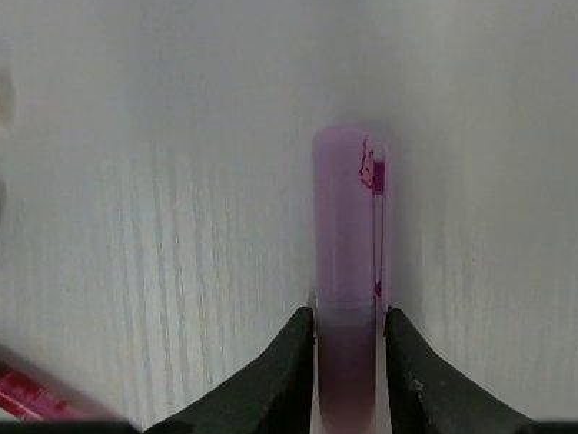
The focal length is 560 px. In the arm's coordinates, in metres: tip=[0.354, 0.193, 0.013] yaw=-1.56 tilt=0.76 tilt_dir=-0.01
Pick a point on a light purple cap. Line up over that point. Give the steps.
Light purple cap: at (348, 229)
Going straight down, the gripper lands at: (347, 322)
Offset right in the picture ≈ 0.000 m
Offset up in the picture ≈ 0.025 m
Picture right, in the arm's axes = (cos(yaw), sin(yaw)) = (cos(-1.56), sin(-1.56)) = (0.011, -1.000)
Picture up, in the arm's axes = (-sin(yaw), cos(yaw)) = (1.000, 0.011)
Move = offset right · picture right + offset up · picture up = 0.000 · (0.011, -1.000) + 0.025 · (1.000, 0.011) = (0.025, 0.000) m
Goal = tip + move = (0.354, 0.193) + (0.025, 0.000) = (0.379, 0.193) m
Length of the move = √(0.025² + 0.000²) = 0.025 m
Lined up before moving (within 0.02 m)? 0.025 ≥ 0.02, so no
